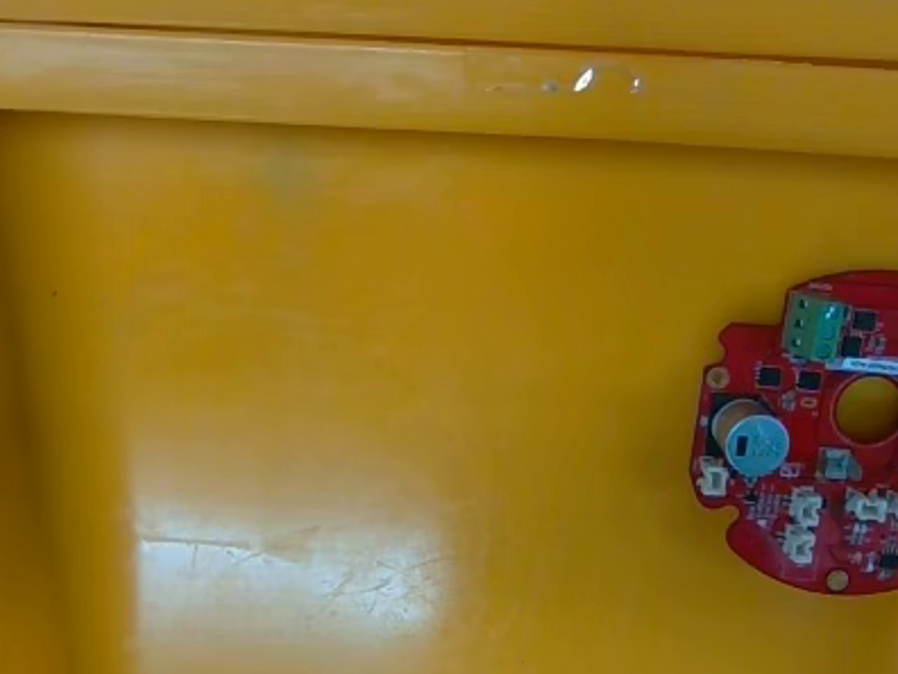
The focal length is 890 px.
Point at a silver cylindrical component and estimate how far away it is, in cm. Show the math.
Position in the image: (751, 441)
Edge pixels: (720, 409), (779, 468)
Apparent span = √((779 − 720)² + (468 − 409)²) = 83 px
True span ≈ 2.1 cm
Depth = focal length × true span ÷ apparent span = 890 × 2.1 ÷ 83 = 22.5 cm
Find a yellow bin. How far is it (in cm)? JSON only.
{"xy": [350, 169], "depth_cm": 22.9}
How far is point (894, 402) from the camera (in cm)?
24.0
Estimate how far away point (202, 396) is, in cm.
25.5
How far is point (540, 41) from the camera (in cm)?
15.4
